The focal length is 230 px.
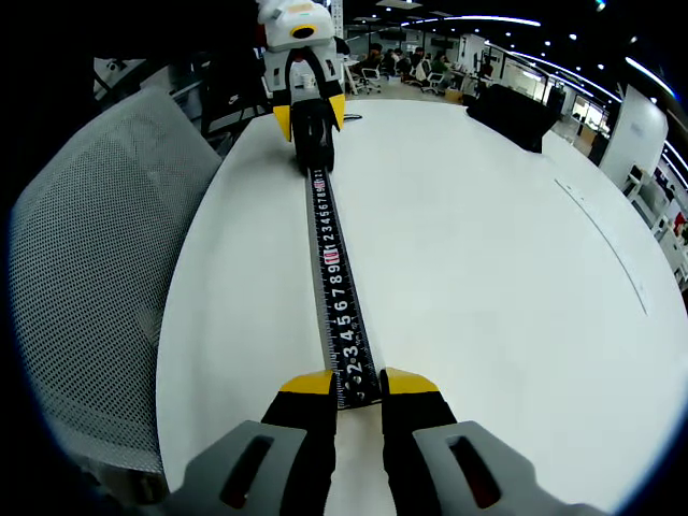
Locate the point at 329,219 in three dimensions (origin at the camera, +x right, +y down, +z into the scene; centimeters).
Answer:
(-2.0, -3.8, 19.4)

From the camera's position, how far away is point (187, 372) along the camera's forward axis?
120 mm

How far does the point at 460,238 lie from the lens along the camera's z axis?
0.189 meters

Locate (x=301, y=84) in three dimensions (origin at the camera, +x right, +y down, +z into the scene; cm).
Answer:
(-27.3, -95.8, 91.4)

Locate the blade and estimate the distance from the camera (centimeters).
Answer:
[334,297], 14.8 centimeters

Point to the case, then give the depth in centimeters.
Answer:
[311,119], 21.2 centimeters

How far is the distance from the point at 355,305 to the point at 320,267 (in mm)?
40

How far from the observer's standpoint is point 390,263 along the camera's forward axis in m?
0.174

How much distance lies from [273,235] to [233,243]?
0.134 ft

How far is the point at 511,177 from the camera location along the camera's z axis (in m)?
0.263

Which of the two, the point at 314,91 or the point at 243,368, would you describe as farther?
the point at 314,91

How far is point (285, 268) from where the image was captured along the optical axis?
0.174m

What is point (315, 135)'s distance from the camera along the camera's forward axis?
0.219 m

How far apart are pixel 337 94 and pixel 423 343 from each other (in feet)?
0.926

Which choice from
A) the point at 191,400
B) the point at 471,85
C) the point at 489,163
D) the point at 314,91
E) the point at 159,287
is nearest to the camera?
the point at 191,400

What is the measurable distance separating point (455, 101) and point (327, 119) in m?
4.702

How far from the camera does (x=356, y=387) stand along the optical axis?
0.111 meters

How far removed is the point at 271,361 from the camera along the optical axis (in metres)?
0.130

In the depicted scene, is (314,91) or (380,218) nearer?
(380,218)
